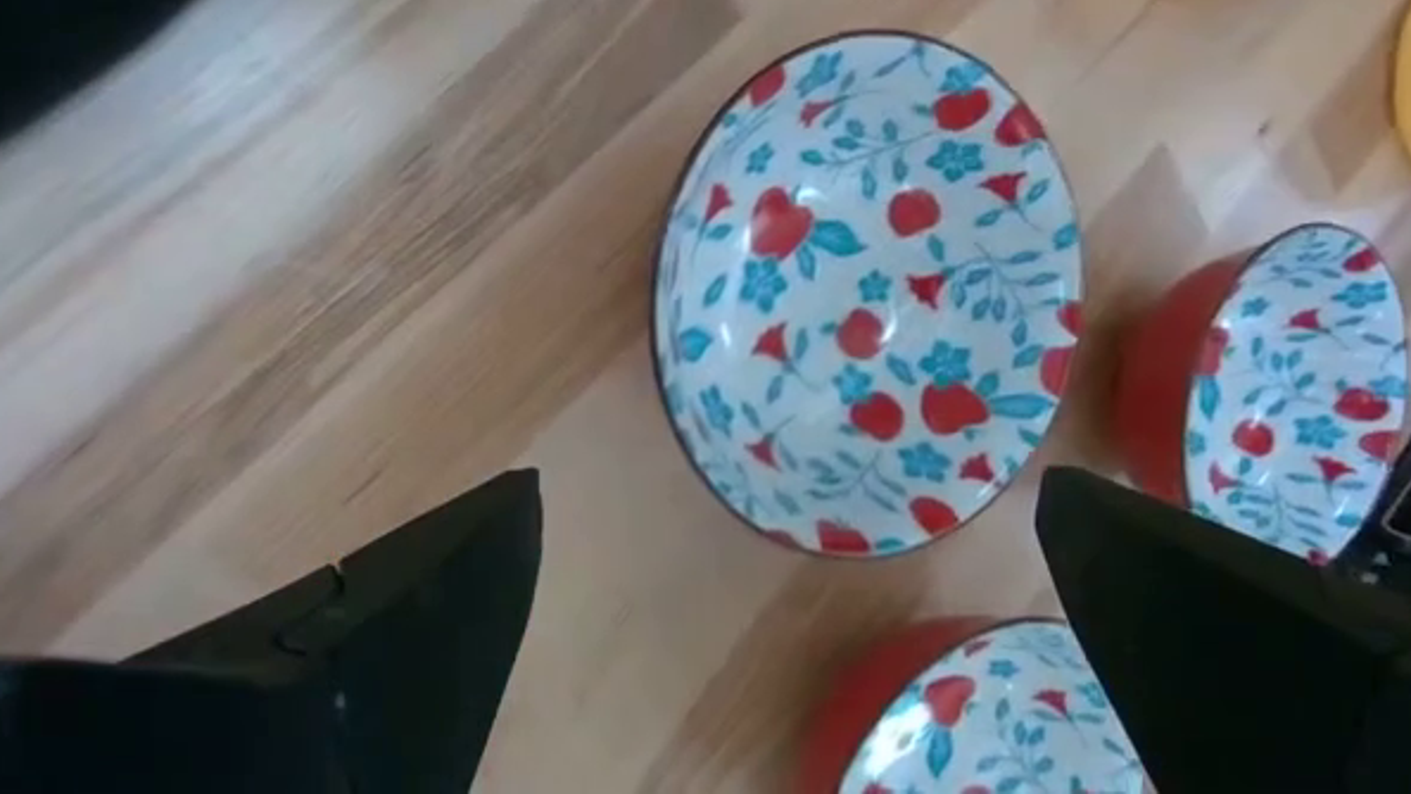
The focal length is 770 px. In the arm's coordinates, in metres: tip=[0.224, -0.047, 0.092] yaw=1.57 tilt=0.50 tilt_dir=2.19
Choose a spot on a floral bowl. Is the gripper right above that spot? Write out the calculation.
Floral bowl: at (970, 711)
Going straight down, the gripper lands at: (670, 449)
Offset right in the image: about 0.126 m
Offset up in the image: about -0.107 m
Image right, in the arm's axes = (cos(yaw), sin(yaw)) = (cos(1.57), sin(1.57)) = (0.001, 1.000)
Image up, in the arm's axes = (-sin(yaw), cos(yaw)) = (-1.000, 0.001)
Move = offset right * image right + offset up * image up = 0.126 * (0.001, 1.000) + (-0.107) * (-1.000, 0.001) = (0.107, 0.126) m
New position = tip + move = (0.224, -0.047) + (0.107, 0.126) = (0.331, 0.079) m
Length of the move = sqrt(0.107^2 + 0.126^2) = 0.165 m
Lined up (within 0.02 m)? 0.165 >= 0.02, so no
